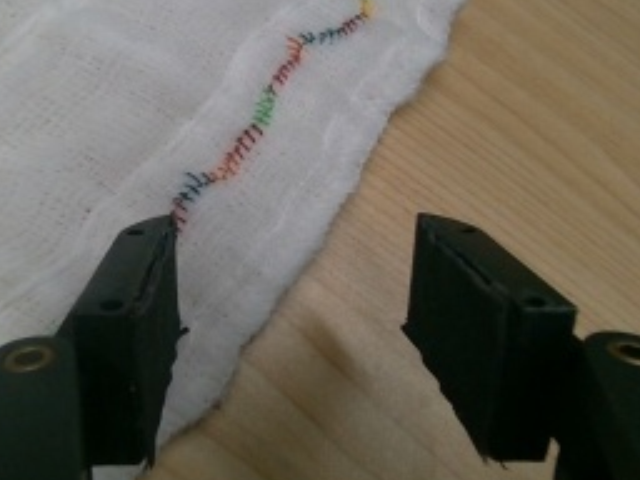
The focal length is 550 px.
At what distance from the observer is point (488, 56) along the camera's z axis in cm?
17.9

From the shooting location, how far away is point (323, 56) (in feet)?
0.512

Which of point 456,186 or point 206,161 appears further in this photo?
point 456,186

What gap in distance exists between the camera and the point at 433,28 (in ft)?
0.576

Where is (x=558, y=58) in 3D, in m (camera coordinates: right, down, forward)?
(0.078, -0.060, 0.189)

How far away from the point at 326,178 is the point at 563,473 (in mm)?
86

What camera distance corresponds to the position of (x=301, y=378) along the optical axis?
0.388 ft

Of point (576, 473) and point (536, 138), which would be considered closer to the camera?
point (576, 473)

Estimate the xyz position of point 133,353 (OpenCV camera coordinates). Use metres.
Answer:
(-0.023, 0.014, 0.065)

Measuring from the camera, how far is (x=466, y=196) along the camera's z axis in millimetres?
153

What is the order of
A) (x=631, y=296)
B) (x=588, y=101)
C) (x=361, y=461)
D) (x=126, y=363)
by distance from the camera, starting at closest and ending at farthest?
(x=126, y=363) < (x=361, y=461) < (x=631, y=296) < (x=588, y=101)

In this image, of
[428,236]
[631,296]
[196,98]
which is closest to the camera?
[428,236]

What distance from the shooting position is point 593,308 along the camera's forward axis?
152 millimetres

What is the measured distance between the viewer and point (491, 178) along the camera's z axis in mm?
158

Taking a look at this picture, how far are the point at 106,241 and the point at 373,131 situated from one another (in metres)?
0.077

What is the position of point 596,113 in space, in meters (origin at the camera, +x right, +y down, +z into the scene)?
(0.087, -0.041, 0.184)

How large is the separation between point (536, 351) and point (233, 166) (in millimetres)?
83

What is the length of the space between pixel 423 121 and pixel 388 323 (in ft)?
0.203

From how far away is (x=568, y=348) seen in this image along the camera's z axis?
7.3 centimetres

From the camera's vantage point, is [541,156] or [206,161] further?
[541,156]

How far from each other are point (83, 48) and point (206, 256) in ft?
0.207

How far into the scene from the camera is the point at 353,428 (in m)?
0.118

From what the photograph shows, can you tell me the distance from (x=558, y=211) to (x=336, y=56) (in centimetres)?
7.7
